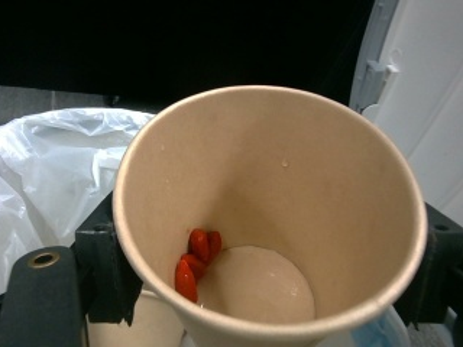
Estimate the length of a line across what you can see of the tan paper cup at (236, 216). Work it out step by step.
True span ≈ 6.7 cm
Edges: (113, 216), (424, 216)
Span in pixels = 424 − 113 = 311 px
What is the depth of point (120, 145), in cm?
18.8
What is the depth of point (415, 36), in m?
0.16
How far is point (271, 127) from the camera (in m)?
0.11
